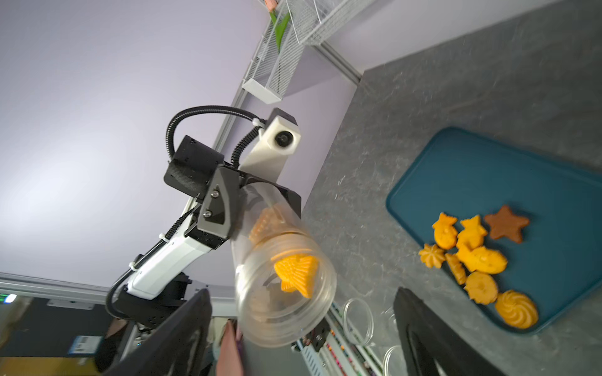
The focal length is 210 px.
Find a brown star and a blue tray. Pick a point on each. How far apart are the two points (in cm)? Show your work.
Brown star: at (506, 223), depth ≈ 31.3 cm
Blue tray: at (469, 174), depth ≈ 39.4 cm
Offset across the image ≈ 7.2 cm
Depth offset = 39.4 − 31.3 = 8.1 cm
Total distance = √(offset across the image² + depth offset²) = √(7.2² + 8.1²) = 10.8 cm
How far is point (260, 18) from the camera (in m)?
0.694
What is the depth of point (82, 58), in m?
0.536
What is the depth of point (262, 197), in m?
0.198
